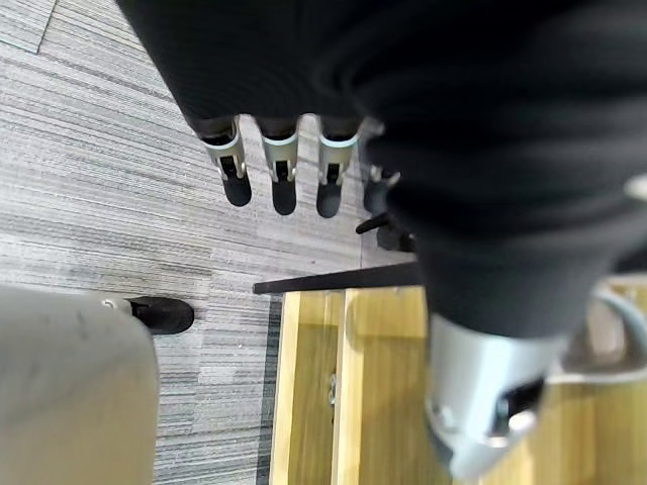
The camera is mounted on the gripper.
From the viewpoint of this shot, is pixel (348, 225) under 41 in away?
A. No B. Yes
B. Yes
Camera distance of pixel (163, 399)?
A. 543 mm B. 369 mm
A. 543 mm
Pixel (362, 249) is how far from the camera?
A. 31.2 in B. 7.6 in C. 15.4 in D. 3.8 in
A. 31.2 in
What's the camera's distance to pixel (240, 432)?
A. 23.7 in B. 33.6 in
A. 23.7 in
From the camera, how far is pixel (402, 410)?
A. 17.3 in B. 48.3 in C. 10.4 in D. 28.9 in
A. 17.3 in
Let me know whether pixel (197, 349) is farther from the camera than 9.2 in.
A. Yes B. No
A. Yes
